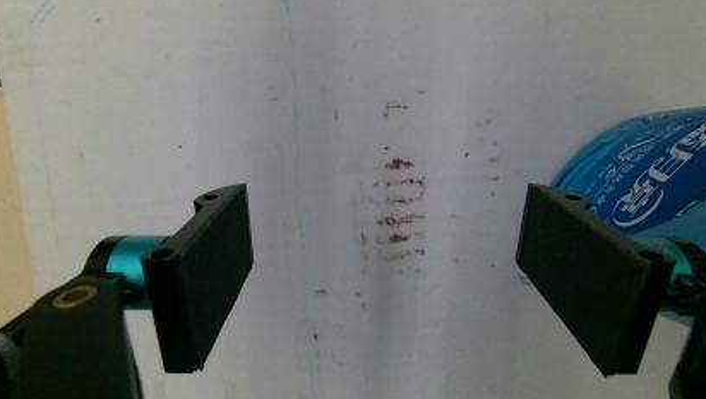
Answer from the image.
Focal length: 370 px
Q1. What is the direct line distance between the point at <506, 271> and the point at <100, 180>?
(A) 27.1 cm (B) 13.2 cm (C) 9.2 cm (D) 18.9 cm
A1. A

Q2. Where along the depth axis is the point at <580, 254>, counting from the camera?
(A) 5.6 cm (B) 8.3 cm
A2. B

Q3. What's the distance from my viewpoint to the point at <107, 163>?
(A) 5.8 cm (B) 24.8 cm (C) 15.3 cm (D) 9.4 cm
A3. B

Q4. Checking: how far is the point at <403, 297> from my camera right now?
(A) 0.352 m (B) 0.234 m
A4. B

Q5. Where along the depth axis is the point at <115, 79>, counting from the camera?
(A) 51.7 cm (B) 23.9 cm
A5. B

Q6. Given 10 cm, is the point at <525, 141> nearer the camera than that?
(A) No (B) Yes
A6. A

